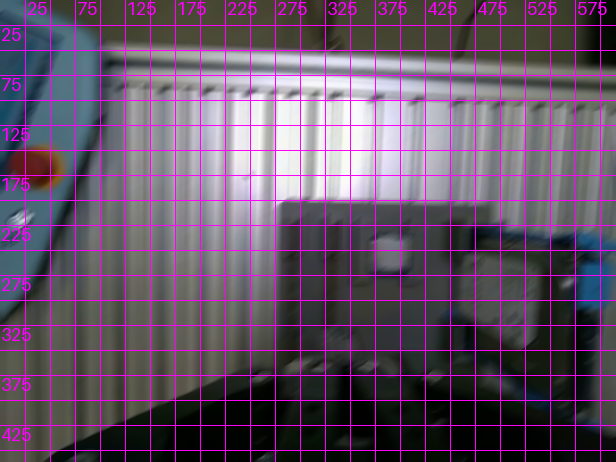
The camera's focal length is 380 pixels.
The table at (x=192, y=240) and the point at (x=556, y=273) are 30 centimetres apart.
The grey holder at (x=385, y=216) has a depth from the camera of 36 centimetres.
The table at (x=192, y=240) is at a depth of 36 centimetres.
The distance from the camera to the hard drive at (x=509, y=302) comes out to 28 centimetres.
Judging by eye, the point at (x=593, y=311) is 23 centimetres from the camera.
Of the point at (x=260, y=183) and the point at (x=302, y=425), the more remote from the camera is the point at (x=260, y=183).
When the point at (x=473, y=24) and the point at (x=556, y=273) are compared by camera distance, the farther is the point at (x=473, y=24).
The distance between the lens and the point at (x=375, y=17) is 112 centimetres.
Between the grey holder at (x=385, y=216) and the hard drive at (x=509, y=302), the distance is 13 centimetres.
